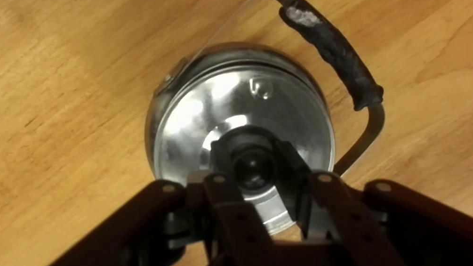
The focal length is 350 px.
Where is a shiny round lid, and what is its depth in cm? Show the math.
Pixel: (240, 95)
Edge pixels: (158, 128), (327, 112)
Size in pixels = sqrt((327 - 158)**2 + (128 - 112)**2) = 170 px
Actual size ~ 8.8 cm
Distance = focal length * actual size / size in pixels = 350 * 8.8 / 170 = 18.1 cm
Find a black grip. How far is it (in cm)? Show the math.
Pixel: (302, 18)
Edge pixels: (292, 1), (374, 104)
Size in pixels = sqrt((374 - 292)**2 + (104 - 1)**2) = 132 px
Actual size ~ 7.4 cm
Distance = focal length * actual size / size in pixels = 350 * 7.4 / 132 = 19.6 cm
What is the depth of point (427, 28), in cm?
25.1
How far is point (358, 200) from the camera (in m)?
0.121
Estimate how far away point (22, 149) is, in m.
0.260
